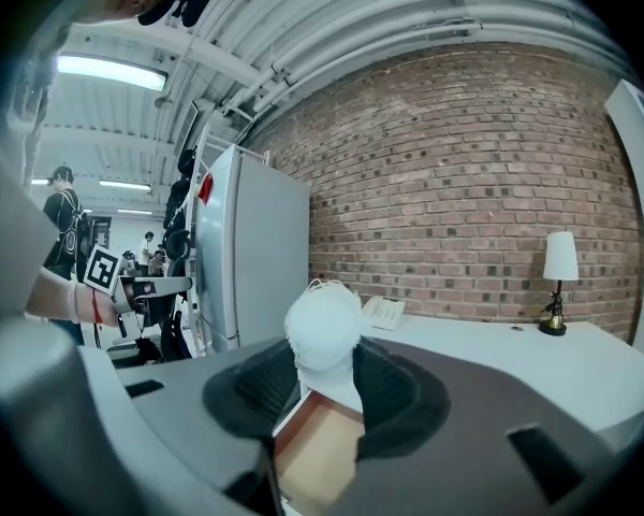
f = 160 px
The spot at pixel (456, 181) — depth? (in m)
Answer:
approximately 0.580 m
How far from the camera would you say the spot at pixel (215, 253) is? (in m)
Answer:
approximately 0.623 m
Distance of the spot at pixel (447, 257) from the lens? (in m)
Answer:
approximately 0.625 m
